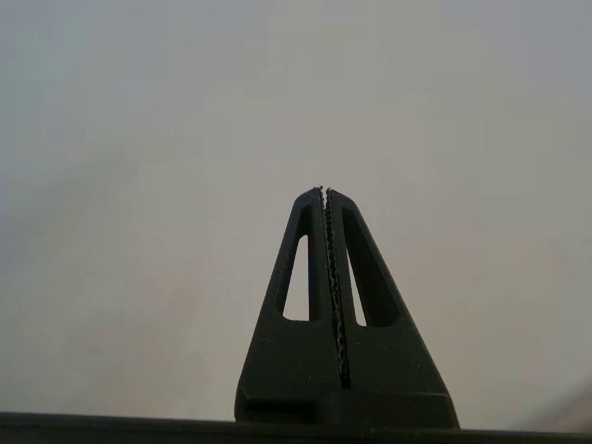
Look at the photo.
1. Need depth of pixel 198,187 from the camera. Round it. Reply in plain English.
Its depth is about 0.31 meters.
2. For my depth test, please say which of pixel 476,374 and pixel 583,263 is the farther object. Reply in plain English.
The farther one is pixel 476,374.
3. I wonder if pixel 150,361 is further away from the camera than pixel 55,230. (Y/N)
Y
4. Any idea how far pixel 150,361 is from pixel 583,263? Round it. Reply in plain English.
roughly 0.42 meters
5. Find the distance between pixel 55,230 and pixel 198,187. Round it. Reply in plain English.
My estimate is 0.11 meters.
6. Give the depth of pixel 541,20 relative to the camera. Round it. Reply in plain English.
Maybe 0.30 meters.
